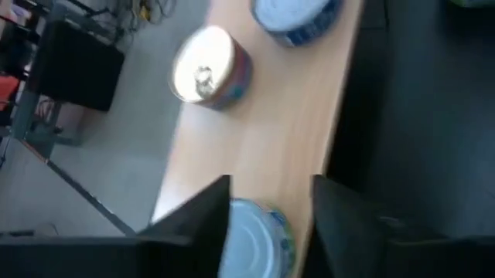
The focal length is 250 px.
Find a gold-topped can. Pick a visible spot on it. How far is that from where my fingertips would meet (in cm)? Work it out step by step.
Where the fingertips would meet: pixel (272, 185), depth ≈ 11.0 cm
Gold-topped can: pixel (212, 70), depth ≈ 24.9 cm
Ahead = object depth − fingertip depth = 24.9 − 11.0 = 13.9 cm
Right of the fingertips ≈ -4.7 cm
Down from the fingertips ≈ -8.9 cm
Total distance = √(ahead² + right² + down²) = √(13.9² + (-4.7)² + (-8.9)²) = 17.2 cm
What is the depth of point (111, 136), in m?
2.21
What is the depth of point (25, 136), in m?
2.18
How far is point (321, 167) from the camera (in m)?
0.22
